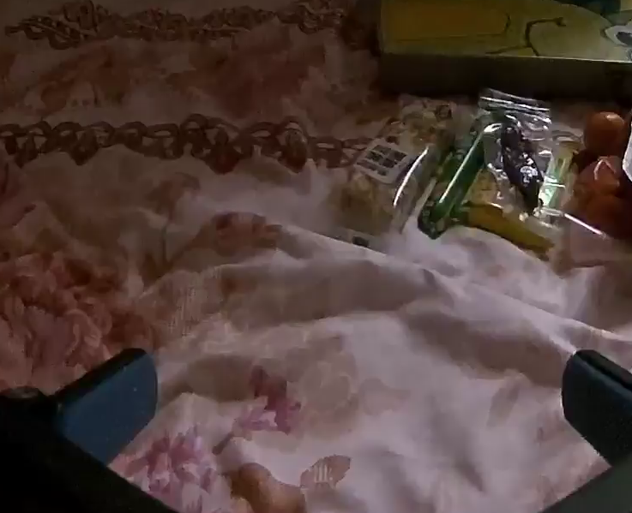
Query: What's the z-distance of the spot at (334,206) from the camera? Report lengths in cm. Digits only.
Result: 36.0
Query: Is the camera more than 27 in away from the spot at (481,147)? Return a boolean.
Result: false
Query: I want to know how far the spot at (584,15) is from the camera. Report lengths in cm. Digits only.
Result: 54.9
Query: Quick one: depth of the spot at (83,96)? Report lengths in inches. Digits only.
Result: 17.7
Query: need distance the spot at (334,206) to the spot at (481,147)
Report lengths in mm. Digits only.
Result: 107
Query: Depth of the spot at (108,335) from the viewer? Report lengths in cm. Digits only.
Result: 29.4
